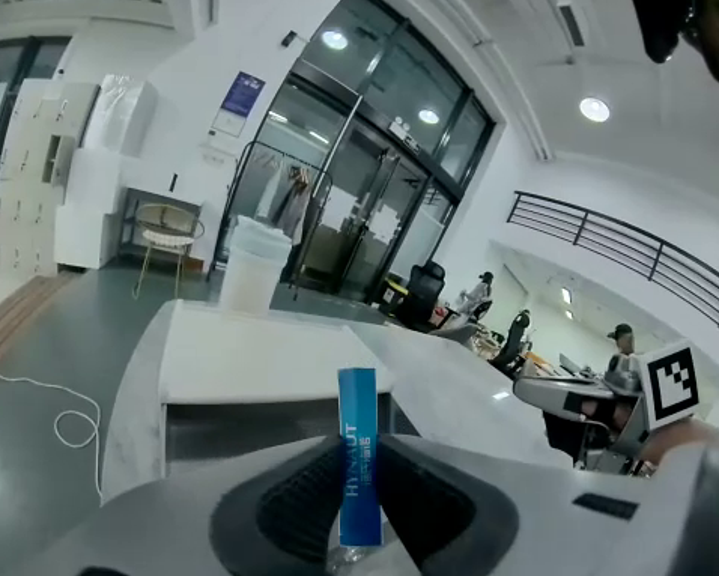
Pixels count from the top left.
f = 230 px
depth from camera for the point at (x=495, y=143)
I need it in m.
Estimated at 3.700 m.
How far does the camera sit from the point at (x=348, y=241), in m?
Around 3.397 m.
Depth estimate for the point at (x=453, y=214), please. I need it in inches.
That's 163.3 in.
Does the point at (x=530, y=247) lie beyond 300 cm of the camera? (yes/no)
yes
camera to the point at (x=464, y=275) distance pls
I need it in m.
4.664 m from the camera.
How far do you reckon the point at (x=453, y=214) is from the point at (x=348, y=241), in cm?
roughly 220.6 cm
